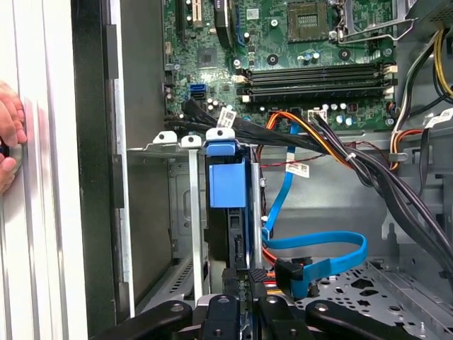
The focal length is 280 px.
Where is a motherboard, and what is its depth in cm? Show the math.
Position in the image: (255, 58)
Edge pixels: (165, 65), (394, 65)
Apparent size = 394 - 165 = 229 px
True size ~ 23.8 cm
Distance from the camera = focal length * true size / apparent size = 280 * 23.8 / 229 = 29.1 cm
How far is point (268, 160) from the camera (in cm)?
32.1
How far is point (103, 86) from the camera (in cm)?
16.0
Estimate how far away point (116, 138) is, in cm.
16.6
